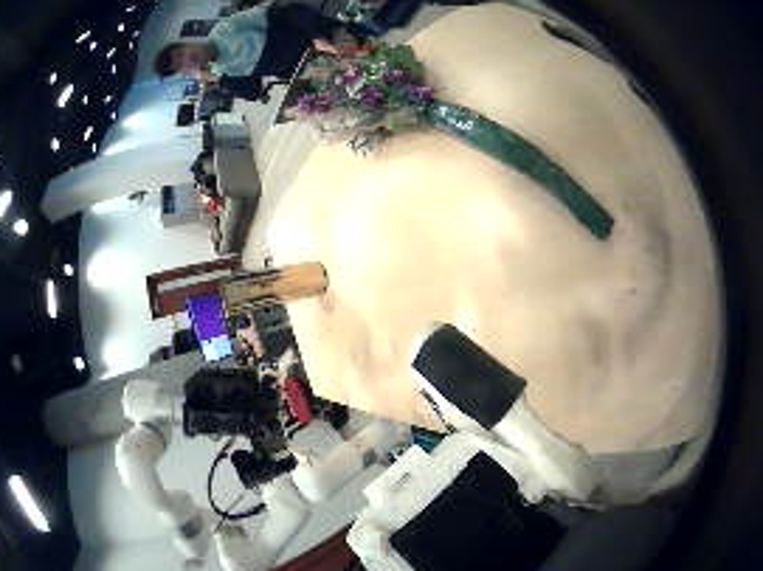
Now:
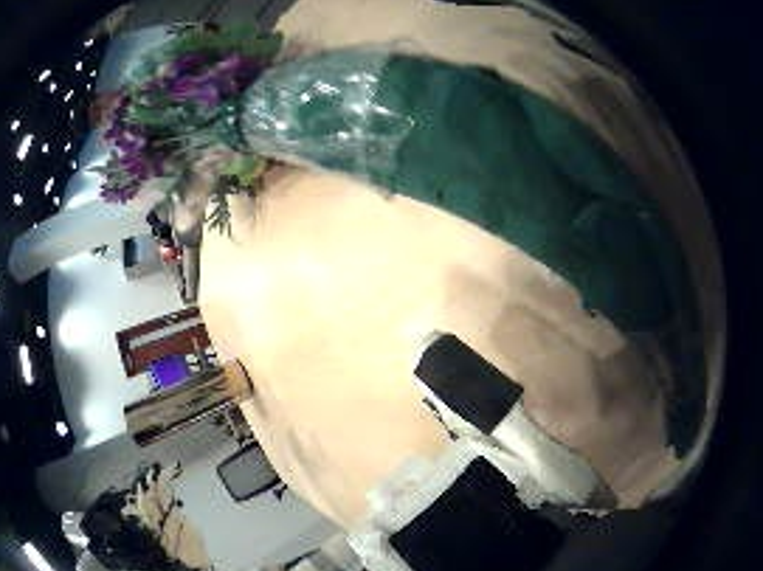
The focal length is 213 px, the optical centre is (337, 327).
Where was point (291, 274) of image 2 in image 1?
[406, 181]
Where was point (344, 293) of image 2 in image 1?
[440, 187]
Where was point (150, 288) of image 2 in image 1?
[185, 237]
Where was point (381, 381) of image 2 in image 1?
[454, 227]
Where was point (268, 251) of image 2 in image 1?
[389, 170]
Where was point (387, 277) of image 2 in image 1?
[462, 179]
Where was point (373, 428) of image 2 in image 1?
[445, 262]
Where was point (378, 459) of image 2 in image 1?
[444, 287]
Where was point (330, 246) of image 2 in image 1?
[436, 167]
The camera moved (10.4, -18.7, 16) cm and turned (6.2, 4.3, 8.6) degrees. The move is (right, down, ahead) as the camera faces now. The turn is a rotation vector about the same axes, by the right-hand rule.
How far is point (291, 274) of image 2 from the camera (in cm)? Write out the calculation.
Same point in image 1: (406, 181)
Lens distortion: too large to triangulate
Estimated depth ≈ 19.8 cm
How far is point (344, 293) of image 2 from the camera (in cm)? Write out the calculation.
Same point in image 1: (440, 187)
Lens distortion: too large to triangulate
Estimated depth ≈ 15.5 cm
